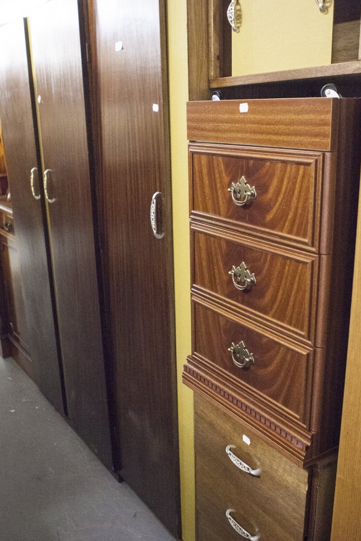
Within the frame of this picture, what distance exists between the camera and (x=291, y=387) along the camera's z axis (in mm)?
1100

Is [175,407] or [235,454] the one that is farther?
[175,407]

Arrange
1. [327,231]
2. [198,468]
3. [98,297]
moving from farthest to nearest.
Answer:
[98,297] > [198,468] > [327,231]

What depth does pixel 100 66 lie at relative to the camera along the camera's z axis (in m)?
1.67

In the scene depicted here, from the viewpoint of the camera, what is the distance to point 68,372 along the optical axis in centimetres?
233

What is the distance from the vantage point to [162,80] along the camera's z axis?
4.53 feet

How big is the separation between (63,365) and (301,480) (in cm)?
148

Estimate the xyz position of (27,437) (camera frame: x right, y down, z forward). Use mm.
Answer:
(-716, 782, 2436)

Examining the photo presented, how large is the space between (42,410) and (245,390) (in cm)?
172

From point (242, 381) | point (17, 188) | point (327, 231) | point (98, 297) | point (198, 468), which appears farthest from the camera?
point (17, 188)

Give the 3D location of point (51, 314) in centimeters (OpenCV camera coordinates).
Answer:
(-59, 20, 238)

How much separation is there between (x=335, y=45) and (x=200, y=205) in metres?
0.44

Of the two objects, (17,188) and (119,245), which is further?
(17,188)

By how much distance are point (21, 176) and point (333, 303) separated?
5.91ft

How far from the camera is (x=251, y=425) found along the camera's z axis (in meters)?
1.21

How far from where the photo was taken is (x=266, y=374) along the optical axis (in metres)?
1.16

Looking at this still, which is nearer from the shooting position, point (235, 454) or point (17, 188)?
point (235, 454)

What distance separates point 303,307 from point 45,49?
1.48 metres

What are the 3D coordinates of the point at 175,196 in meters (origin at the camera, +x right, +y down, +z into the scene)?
(-0.01, -0.21, 1.46)

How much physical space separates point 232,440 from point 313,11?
3.26 ft

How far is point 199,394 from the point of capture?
1.41m

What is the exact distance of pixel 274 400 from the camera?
1158 millimetres

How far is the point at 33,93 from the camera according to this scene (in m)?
2.15
